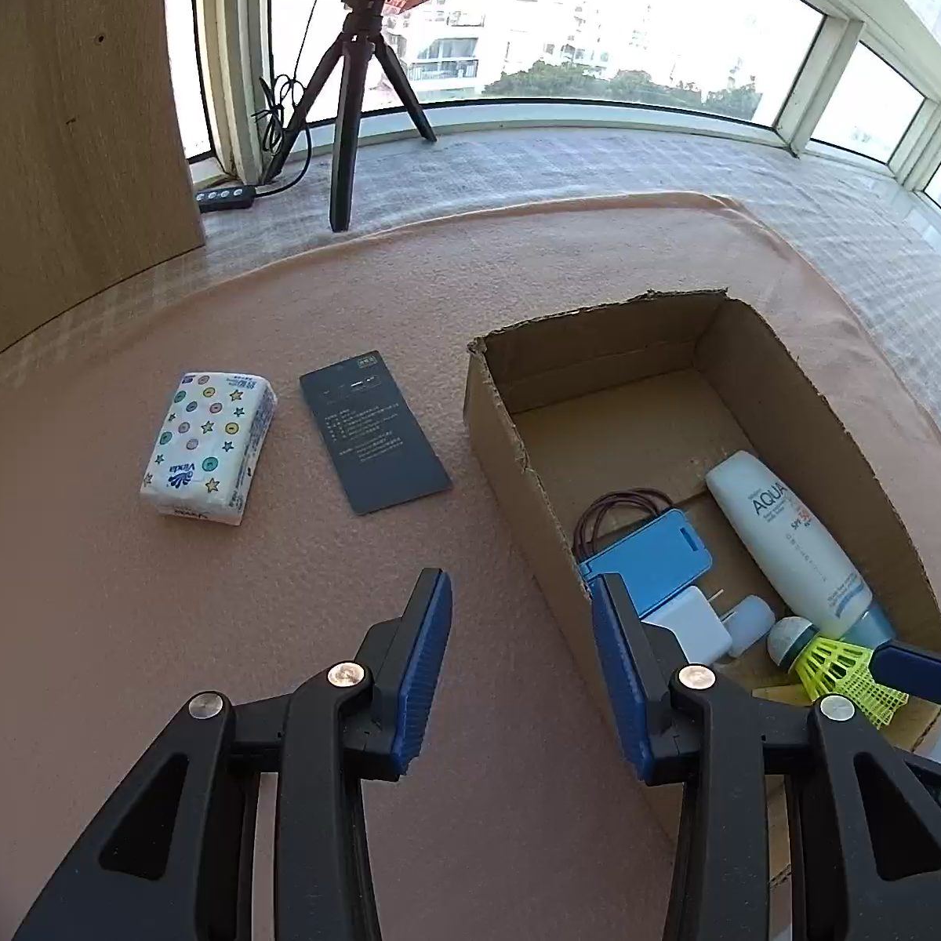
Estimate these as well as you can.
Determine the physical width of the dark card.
0.050 metres
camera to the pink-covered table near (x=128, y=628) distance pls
0.169 metres
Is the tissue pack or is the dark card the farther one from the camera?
the dark card
